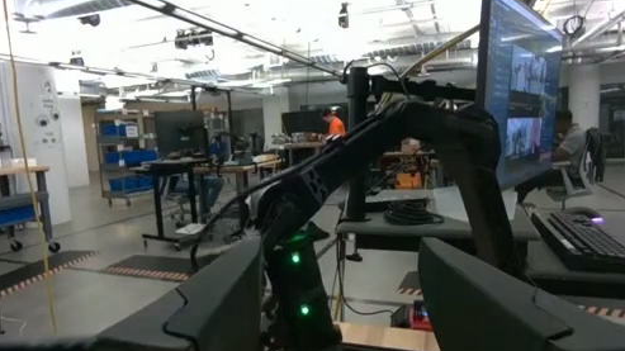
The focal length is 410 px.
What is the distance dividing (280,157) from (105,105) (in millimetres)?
2832

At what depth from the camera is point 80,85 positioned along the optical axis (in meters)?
5.834

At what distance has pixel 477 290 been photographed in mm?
75

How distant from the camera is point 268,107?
19.404 ft

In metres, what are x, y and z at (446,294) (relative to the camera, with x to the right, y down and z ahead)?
(0.028, 0.025, 0.086)

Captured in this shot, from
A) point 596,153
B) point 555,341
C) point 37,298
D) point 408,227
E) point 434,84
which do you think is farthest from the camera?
point 596,153

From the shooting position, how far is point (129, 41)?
18.520ft

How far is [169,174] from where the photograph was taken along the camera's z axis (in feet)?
14.406

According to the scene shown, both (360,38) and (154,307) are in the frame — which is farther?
(360,38)

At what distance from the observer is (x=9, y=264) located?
383.9cm

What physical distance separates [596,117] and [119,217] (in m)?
6.626

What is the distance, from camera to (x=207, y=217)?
4.865 m

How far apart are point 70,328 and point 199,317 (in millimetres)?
3209

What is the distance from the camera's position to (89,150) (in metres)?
6.219

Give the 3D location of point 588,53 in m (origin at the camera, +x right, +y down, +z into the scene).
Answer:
(3.621, -1.596, 5.427)

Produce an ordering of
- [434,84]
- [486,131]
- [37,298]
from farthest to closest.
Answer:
[37,298], [434,84], [486,131]

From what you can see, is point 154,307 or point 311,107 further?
point 311,107

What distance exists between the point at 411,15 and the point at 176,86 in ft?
10.965

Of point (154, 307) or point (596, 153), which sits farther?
point (596, 153)

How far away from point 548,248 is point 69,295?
3427 millimetres

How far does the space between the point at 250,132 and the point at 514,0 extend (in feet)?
16.802

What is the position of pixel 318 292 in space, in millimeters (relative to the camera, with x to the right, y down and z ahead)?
(7, 129, 452)

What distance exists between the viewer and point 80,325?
107.06 inches
